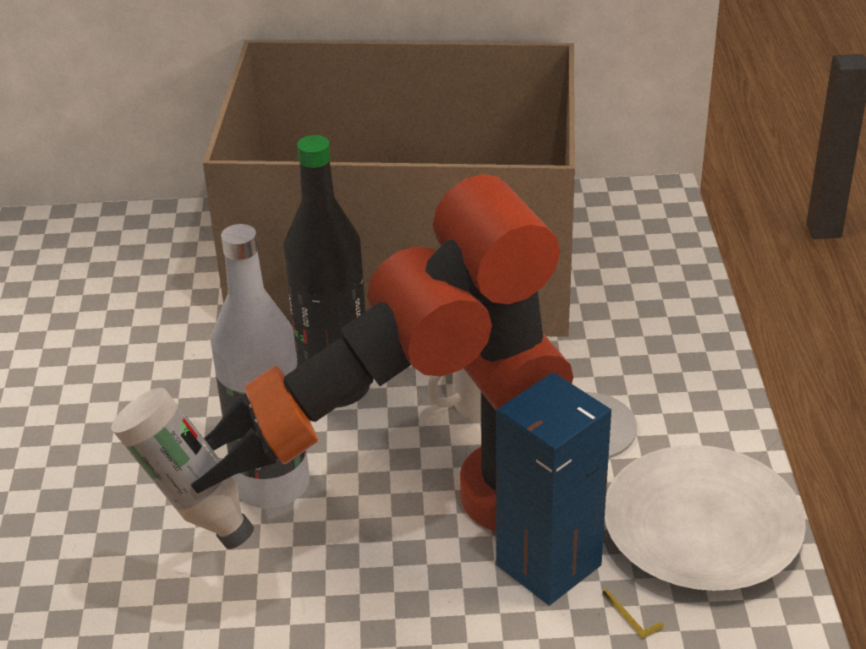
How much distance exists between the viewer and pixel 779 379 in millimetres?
2583

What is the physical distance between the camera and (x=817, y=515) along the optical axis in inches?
92.00

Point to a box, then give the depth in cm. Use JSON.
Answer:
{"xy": [551, 486], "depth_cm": 127.0}

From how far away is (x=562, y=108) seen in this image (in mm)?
1771

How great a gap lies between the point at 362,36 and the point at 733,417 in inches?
24.38

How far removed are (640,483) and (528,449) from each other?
23.2 centimetres

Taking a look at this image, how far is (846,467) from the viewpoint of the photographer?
7.924 feet

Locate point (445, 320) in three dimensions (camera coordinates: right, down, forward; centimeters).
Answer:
(1.0, -0.3, 123.0)

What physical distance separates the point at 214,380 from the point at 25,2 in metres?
0.49

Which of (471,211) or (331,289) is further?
(331,289)

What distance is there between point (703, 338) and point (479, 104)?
15.18 inches

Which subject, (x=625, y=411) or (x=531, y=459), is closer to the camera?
(x=531, y=459)

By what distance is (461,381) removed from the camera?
1538mm

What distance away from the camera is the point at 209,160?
1.55m

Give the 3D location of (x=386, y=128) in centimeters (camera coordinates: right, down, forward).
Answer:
(-5.5, -23.4, 180.5)

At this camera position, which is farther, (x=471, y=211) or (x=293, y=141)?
(x=293, y=141)

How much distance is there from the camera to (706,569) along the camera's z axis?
4.555 ft

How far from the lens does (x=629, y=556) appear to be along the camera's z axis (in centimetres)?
137.7
